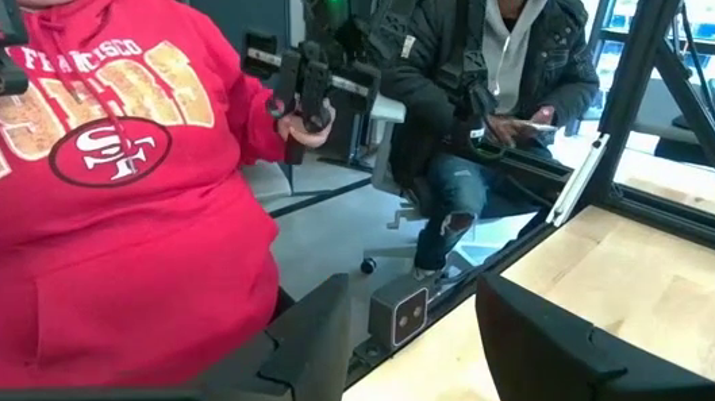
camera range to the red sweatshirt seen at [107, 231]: 39 cm.
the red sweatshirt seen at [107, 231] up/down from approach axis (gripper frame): Down: 10 cm.
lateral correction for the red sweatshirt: Left: 26 cm.
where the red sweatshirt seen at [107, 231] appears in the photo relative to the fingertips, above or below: Above.
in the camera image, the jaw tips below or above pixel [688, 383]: Above.
